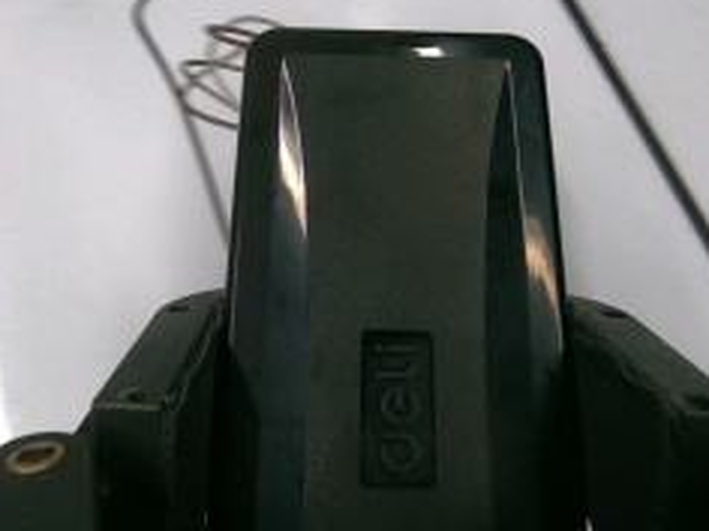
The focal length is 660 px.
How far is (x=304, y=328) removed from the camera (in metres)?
0.08

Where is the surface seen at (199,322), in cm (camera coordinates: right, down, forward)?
(-1.9, 0.7, 8.1)

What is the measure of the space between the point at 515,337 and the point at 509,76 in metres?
0.04

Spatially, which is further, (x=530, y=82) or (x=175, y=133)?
(x=175, y=133)

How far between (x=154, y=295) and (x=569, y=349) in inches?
2.94

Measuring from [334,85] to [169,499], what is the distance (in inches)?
2.35

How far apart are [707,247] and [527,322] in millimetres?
76

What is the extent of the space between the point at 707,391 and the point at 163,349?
0.06 m

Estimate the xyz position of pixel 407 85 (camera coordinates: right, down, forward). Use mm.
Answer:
(7, -25, 93)

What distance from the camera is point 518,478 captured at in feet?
0.25

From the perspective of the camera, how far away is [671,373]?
0.07 metres

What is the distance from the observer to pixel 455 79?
0.307ft

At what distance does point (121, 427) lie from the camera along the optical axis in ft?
0.20

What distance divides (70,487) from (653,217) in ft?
0.41

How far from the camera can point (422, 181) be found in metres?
0.09

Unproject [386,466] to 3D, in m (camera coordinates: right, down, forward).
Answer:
(0.004, 0.023, 0.076)

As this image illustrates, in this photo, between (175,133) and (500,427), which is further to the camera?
(175,133)

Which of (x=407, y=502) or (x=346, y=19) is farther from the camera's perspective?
(x=346, y=19)

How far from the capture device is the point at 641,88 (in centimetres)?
15.4

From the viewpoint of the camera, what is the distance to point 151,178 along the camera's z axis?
0.423ft

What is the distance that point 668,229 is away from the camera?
0.14m
